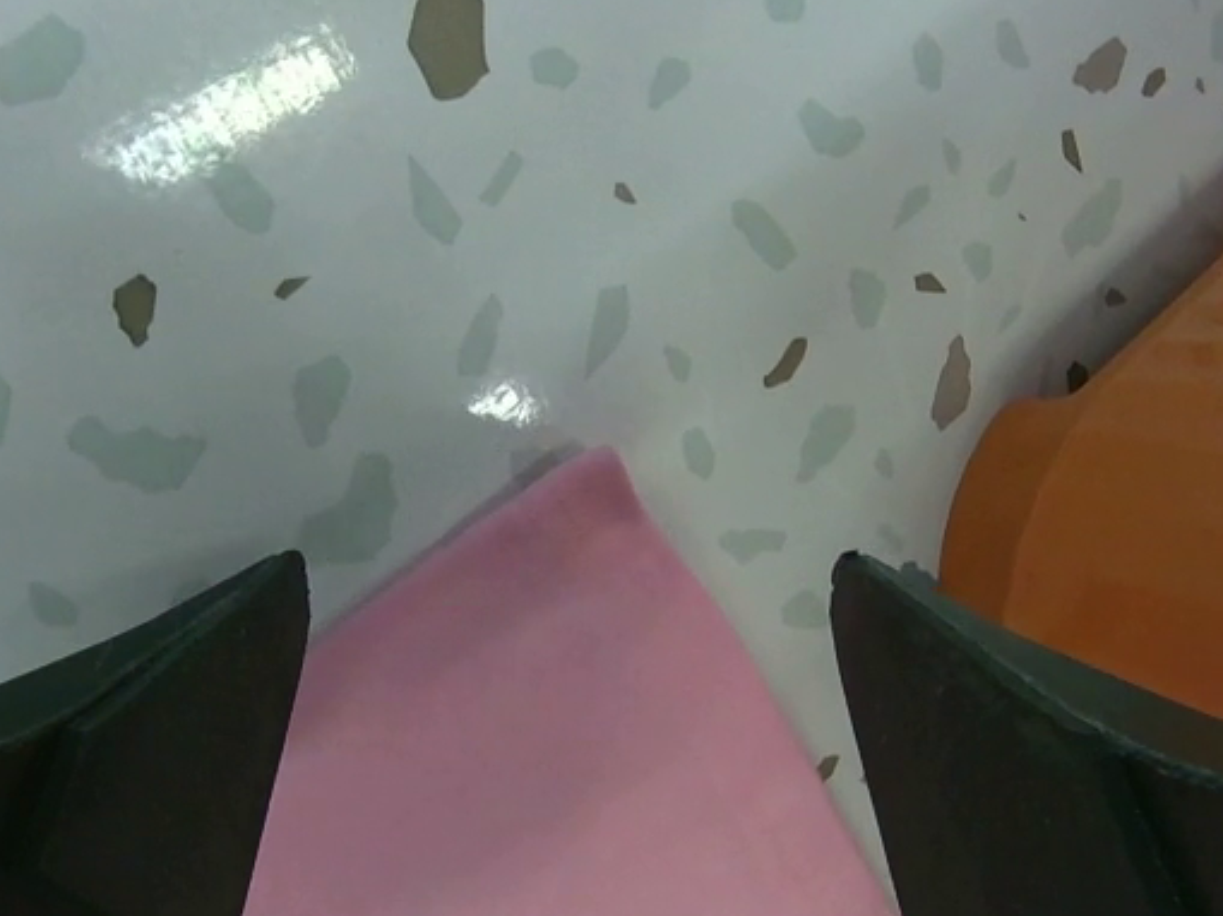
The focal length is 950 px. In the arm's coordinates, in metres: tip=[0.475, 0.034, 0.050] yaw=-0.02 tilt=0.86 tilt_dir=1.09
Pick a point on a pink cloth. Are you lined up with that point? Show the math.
Pink cloth: pixel (553, 818)
Going straight down, the gripper lands at: (490, 541)
Error right in the image ≈ 0.014 m
Error up in the image ≈ -0.062 m
Image right, in the arm's axes = (cos(yaw), sin(yaw)) = (cos(-0.02), sin(-0.02)) = (1.000, -0.020)
Image up, in the arm's axes = (-sin(yaw), cos(yaw)) = (0.020, 1.000)
Move = error right × image right + error up × image up = 0.014 × (1.000, -0.020) + (-0.062) × (0.020, 1.000) = (0.013, -0.062) m
Goal = tip + move = (0.475, 0.034) + (0.013, -0.062) = (0.488, -0.028) m
Length of the move = √(0.013² + (-0.062)²) = 0.063 m
Lined up (within 0.02 m)? 0.063 ≥ 0.02, so no
